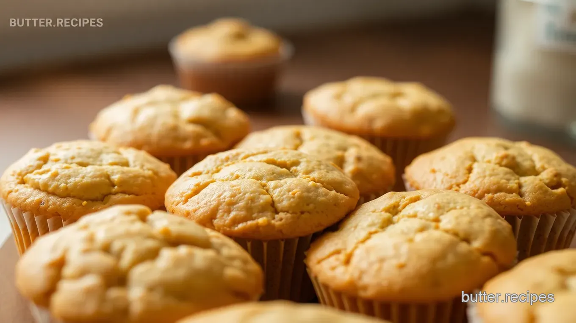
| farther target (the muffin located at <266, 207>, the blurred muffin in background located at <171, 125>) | blurred muffin in background |
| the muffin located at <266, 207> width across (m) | 0.063 |
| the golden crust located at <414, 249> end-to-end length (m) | 0.073 |
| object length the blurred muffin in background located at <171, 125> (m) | 0.075 |
